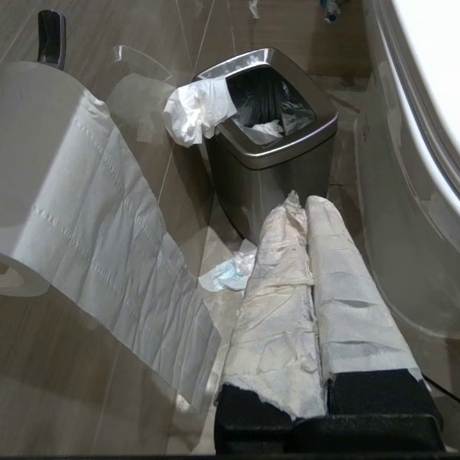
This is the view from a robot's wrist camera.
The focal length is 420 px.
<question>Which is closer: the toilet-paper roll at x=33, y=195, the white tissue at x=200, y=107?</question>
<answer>The toilet-paper roll</answer>
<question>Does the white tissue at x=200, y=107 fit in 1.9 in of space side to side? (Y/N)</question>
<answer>N</answer>
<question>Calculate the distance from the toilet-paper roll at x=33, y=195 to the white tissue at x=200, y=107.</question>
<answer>Roughly 48.5 cm</answer>
